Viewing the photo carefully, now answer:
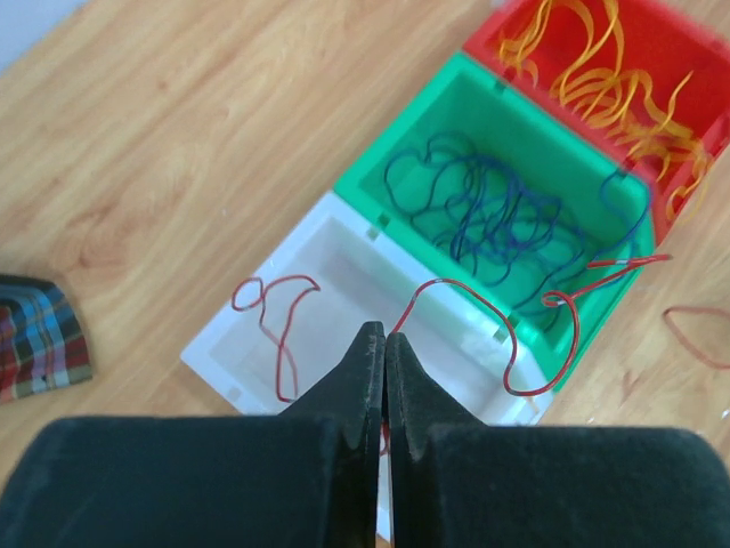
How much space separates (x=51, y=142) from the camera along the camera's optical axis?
0.37 metres

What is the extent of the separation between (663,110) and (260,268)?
307 mm

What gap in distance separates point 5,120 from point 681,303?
1.681ft

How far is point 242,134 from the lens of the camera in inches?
14.62

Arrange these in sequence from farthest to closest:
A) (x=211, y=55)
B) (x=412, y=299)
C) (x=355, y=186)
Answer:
(x=211, y=55)
(x=412, y=299)
(x=355, y=186)

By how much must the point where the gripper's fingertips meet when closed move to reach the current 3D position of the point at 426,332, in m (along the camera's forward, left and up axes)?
(0.186, -0.035, -0.020)

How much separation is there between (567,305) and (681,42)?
0.19 metres

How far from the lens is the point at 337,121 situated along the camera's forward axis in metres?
0.38

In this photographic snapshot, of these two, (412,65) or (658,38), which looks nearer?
(658,38)

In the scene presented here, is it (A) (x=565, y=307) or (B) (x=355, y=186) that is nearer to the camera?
(B) (x=355, y=186)

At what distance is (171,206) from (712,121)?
15.35 inches

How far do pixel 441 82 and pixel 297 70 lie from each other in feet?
0.46

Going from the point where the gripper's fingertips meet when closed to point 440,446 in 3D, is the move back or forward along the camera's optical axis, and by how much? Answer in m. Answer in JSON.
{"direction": "back", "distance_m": 0.114}

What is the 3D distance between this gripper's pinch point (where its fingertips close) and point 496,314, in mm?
130

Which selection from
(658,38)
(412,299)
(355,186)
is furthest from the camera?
(658,38)

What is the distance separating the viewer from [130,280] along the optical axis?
345 mm

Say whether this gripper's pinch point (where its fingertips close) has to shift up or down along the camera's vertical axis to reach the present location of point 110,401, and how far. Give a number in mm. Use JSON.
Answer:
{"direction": "down", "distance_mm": 63}

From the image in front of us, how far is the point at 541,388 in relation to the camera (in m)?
0.27

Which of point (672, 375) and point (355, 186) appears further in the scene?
point (672, 375)

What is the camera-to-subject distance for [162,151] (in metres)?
0.37

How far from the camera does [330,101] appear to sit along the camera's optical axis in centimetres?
37.9

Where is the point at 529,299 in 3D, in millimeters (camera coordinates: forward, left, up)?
(336, -114, -18)

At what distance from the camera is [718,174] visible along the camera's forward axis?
368 millimetres

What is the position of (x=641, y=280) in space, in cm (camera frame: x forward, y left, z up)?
(34.8, -20.2, -0.5)

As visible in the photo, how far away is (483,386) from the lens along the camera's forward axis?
0.33m

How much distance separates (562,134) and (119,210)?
11.91 inches

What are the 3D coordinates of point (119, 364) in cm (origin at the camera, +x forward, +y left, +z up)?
(33.2, 16.3, -6.0)
